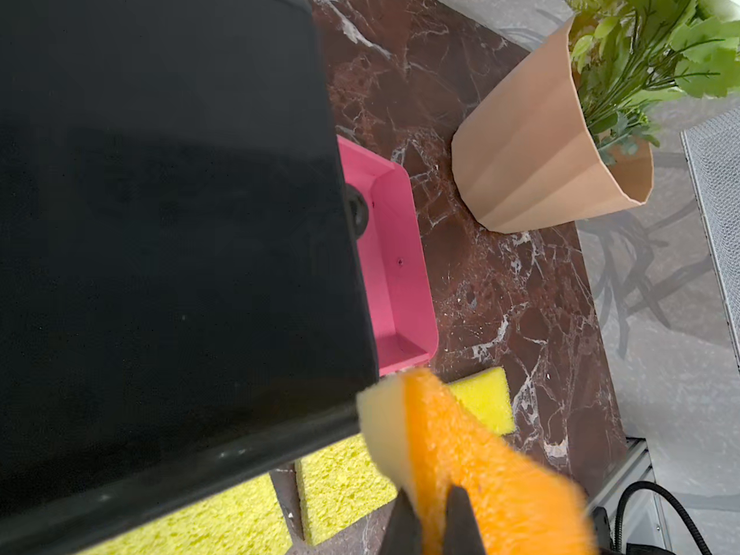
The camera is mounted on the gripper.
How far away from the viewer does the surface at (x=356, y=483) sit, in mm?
around 323 millimeters
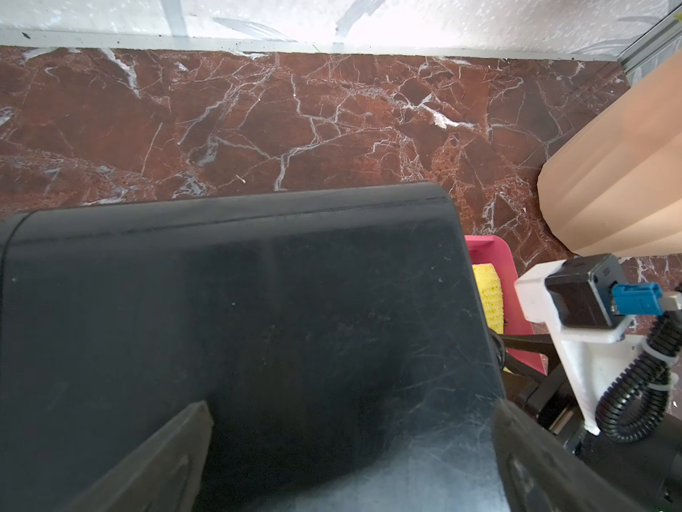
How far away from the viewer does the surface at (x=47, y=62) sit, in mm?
around 298 millimeters
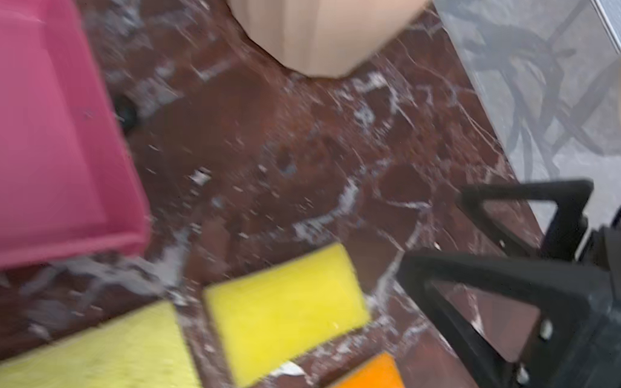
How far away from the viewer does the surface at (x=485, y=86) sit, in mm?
around 631 millimeters
